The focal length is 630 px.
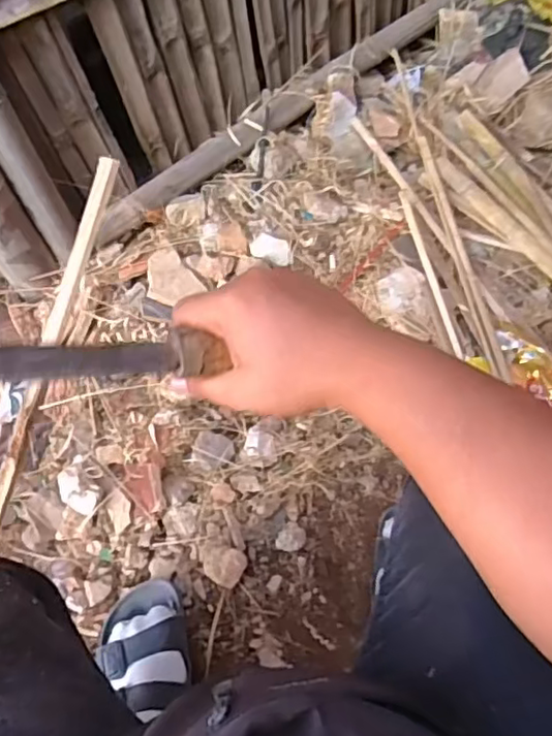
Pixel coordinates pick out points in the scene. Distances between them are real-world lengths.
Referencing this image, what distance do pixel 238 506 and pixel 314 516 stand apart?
0.326 ft

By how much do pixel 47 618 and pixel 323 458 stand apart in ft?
1.46

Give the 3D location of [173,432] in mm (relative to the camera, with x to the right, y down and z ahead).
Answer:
(-137, 85, 832)

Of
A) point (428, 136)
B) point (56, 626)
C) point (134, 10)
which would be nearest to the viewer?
point (56, 626)

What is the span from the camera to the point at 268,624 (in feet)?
2.50

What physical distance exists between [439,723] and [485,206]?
75.3 cm

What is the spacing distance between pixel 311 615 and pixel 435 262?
1.684 feet

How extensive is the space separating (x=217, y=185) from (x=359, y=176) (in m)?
0.24

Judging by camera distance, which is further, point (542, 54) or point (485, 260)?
point (542, 54)

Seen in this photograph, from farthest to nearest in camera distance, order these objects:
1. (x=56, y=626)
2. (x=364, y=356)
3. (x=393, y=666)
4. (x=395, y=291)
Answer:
(x=395, y=291)
(x=56, y=626)
(x=393, y=666)
(x=364, y=356)

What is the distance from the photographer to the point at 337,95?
3.280 feet

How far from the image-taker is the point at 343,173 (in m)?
1.00

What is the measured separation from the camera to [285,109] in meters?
0.99

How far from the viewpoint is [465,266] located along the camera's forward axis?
2.951 feet

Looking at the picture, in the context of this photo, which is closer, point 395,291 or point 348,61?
point 395,291

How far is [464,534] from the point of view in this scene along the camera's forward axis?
0.33 metres

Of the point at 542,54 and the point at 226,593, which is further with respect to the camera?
the point at 542,54

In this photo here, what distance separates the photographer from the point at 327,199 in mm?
961

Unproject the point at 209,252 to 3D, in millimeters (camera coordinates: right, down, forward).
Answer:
(-98, -169, 910)

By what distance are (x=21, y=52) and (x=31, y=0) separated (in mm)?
63

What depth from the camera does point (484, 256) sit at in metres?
0.94

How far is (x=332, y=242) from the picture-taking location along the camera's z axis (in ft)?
3.10

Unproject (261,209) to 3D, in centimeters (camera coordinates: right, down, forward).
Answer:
(-2.3, -24.2, 94.7)
